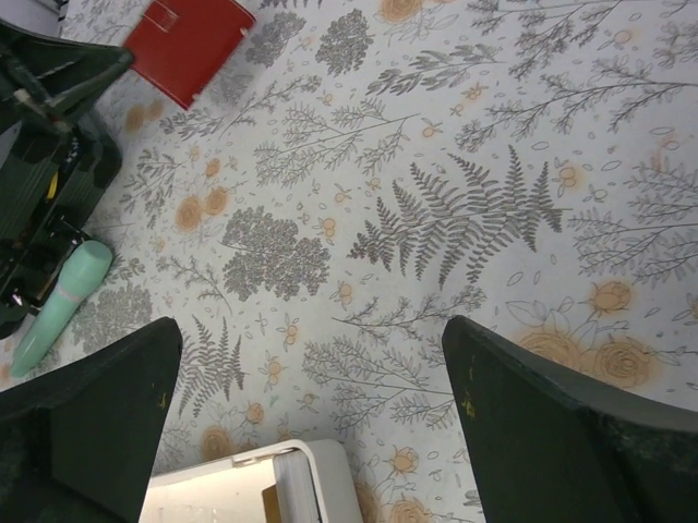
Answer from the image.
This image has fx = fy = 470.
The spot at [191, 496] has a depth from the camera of 42.4 centimetres.
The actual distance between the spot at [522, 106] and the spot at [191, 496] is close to 43.2 centimetres.
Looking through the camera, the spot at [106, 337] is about 52.6 centimetres away.
